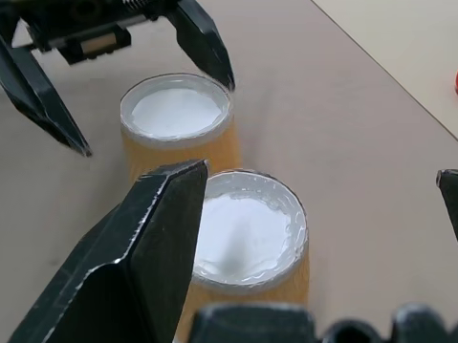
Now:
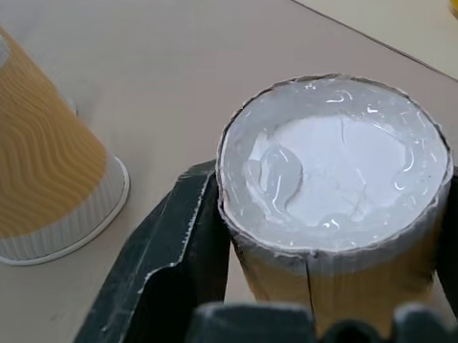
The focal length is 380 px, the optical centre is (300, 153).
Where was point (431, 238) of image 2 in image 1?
on the gripper
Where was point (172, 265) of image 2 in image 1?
on the gripper
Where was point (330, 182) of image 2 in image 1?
out of view
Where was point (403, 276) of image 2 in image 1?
on the gripper
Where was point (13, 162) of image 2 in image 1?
hidden
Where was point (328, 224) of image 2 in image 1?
out of view
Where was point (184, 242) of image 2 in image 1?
on the gripper
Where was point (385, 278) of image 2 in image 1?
on the gripper
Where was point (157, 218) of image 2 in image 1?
on the gripper
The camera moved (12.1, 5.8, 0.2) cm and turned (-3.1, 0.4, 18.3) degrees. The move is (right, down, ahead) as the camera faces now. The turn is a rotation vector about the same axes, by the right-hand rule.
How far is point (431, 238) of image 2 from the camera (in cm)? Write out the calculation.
Match in image 1: it moves with the camera, so can't triangulate
Depth by eye ≈ 7.8 cm
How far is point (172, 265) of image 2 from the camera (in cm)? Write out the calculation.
Match in image 1: it moves with the camera, so can't triangulate
Depth by eye ≈ 6.0 cm
